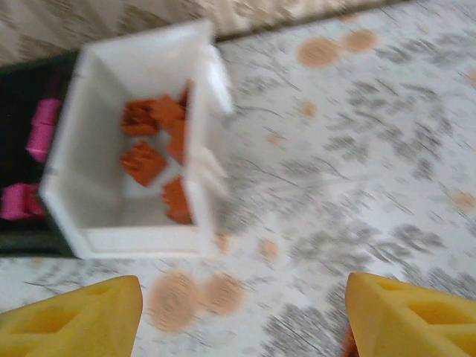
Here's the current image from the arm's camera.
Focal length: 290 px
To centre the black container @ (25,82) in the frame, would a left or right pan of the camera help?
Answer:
Left.
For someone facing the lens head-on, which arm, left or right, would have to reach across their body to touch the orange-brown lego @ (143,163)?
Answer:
Left.
